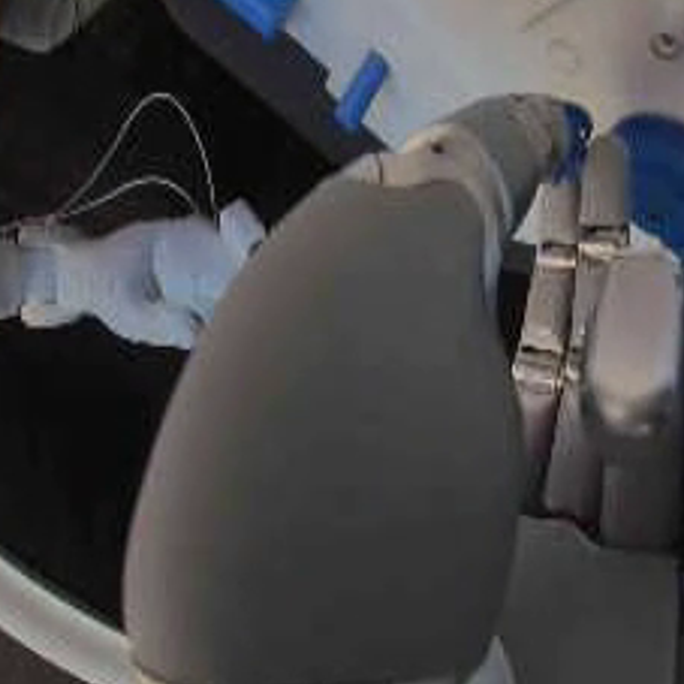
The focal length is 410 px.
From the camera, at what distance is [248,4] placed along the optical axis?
9.02 inches

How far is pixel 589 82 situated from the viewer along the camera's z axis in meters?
0.127

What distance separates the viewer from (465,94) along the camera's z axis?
200 millimetres

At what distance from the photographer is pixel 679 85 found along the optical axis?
92 mm

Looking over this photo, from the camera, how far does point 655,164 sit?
11.4cm
